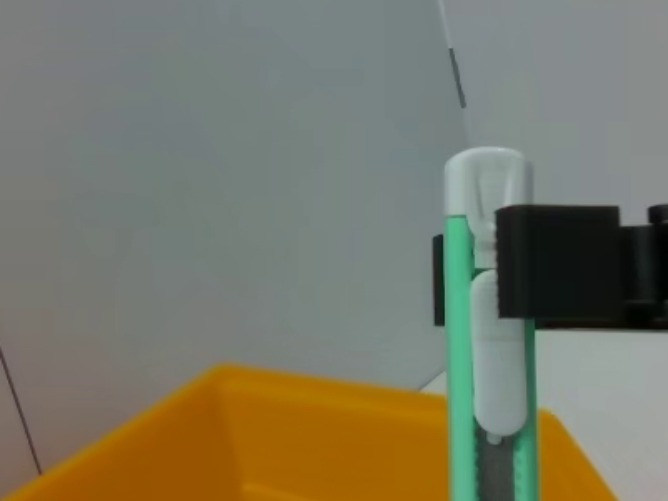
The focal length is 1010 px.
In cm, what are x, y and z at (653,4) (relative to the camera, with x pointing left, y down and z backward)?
(-19.8, -15.4, -65.0)

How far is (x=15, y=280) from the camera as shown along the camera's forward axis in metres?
0.483

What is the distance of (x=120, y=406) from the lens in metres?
0.529

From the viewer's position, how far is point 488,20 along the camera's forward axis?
28.18 inches

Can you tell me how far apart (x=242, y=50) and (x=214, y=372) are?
20.2 centimetres

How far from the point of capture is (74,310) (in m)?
0.507

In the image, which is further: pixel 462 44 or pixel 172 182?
pixel 462 44

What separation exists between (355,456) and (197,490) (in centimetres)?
8.5

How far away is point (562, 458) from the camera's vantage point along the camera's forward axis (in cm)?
38.1

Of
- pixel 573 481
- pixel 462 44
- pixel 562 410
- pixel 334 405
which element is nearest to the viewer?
pixel 573 481

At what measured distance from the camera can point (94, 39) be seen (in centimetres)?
51.6

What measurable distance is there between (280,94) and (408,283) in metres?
0.173

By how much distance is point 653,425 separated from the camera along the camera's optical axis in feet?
1.986

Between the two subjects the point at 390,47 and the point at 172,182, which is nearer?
the point at 172,182

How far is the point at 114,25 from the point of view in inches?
20.68

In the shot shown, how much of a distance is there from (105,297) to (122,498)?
0.113m

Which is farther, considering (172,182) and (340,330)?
(340,330)

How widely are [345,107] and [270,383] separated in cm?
24.4

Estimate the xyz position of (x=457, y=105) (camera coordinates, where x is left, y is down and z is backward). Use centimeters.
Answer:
(-9.0, -10.7, -75.1)

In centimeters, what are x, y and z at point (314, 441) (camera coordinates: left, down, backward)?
(0.9, 8.7, -46.5)

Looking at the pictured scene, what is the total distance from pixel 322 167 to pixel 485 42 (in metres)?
0.168

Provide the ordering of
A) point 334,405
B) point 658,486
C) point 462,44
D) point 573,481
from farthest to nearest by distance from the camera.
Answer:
point 462,44 → point 658,486 → point 334,405 → point 573,481

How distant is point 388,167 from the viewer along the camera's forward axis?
69.2cm
